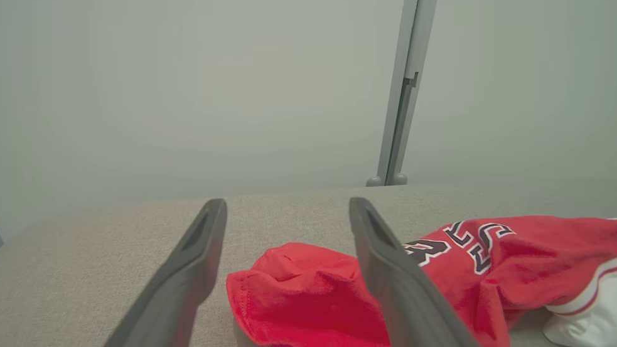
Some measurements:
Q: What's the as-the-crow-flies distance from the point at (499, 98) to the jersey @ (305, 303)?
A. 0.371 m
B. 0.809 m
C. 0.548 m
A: B
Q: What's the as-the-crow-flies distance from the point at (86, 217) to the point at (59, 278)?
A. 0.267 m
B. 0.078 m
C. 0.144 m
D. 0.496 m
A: C
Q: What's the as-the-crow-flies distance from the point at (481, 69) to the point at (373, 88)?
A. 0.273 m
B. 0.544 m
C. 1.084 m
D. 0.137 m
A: A
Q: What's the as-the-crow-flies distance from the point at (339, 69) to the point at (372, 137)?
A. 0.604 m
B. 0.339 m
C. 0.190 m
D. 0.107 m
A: C
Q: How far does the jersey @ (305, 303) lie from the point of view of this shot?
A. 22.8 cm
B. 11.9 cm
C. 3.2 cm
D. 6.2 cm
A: A
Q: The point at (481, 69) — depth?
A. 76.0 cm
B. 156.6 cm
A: A
